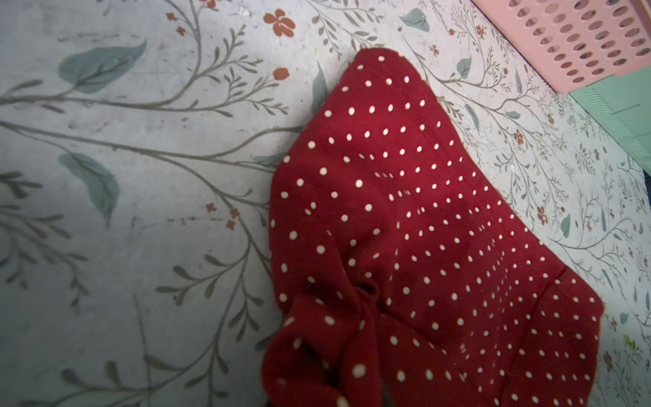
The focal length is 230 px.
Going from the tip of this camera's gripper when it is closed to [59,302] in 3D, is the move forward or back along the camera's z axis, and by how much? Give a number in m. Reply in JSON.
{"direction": "back", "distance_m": 0.022}

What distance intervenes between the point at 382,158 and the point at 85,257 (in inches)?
5.35

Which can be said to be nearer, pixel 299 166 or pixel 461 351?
pixel 299 166

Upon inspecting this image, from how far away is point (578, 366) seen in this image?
0.589 ft

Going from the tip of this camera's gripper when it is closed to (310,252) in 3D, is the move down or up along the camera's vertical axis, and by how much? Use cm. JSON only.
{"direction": "up", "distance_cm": 3.1}

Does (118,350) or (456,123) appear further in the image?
(456,123)

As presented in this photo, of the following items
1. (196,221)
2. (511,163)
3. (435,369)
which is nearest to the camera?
(435,369)

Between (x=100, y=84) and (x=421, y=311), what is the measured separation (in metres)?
0.178

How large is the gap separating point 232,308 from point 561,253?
306 mm

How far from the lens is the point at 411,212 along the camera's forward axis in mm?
141

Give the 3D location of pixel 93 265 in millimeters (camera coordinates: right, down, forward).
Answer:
(-79, 20, 78)

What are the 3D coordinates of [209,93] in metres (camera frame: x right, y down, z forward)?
(-0.053, -0.046, 0.103)

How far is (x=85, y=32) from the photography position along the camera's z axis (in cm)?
8.7

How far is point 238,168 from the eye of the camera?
0.104m

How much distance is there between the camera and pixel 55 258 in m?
0.074

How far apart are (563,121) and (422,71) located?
0.248 meters

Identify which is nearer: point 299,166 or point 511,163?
point 299,166

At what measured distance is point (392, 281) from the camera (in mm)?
126

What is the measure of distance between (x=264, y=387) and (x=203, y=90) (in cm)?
11.2

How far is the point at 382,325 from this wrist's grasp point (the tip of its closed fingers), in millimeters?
24

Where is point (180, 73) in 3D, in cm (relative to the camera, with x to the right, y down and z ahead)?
(-6.3, -5.3, 10.0)

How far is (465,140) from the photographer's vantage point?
18.6 cm

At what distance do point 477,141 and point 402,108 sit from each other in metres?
0.097

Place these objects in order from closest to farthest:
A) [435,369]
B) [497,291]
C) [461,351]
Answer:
[435,369], [461,351], [497,291]

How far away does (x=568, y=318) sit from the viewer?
0.192 meters

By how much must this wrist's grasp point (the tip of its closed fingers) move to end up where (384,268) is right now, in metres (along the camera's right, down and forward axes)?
(0.030, -0.020, 0.020)

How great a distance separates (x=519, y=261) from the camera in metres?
0.187
